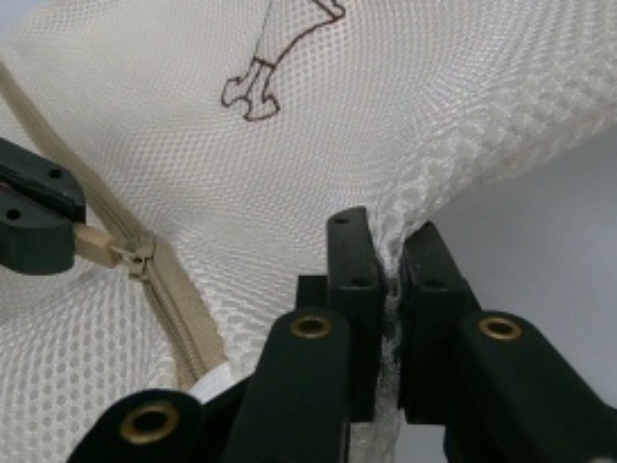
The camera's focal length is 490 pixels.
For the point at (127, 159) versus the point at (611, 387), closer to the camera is the point at (611, 387).
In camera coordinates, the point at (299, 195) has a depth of 21.3 cm.
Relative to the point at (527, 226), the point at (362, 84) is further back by 3.7 cm.
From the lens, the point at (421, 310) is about 7.8 cm away.
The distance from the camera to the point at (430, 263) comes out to 8.6 cm.
